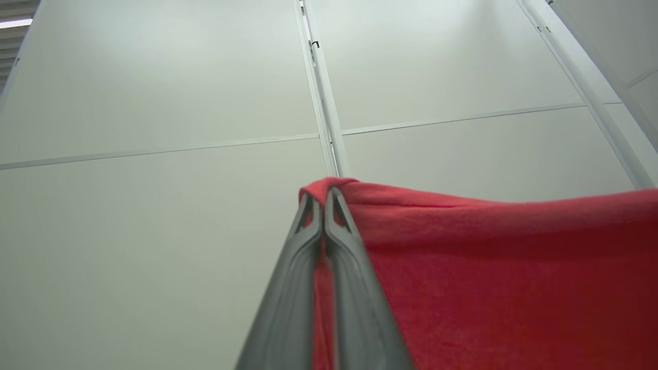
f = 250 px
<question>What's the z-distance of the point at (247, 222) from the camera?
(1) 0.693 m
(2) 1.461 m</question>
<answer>1</answer>
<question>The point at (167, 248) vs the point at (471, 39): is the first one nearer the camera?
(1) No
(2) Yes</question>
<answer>2</answer>
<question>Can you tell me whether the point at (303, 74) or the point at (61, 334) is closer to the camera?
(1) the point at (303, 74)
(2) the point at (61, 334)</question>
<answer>2</answer>
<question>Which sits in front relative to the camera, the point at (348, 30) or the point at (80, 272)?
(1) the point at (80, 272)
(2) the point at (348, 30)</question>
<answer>1</answer>
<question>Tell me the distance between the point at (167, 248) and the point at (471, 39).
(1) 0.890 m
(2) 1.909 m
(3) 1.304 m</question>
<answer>3</answer>
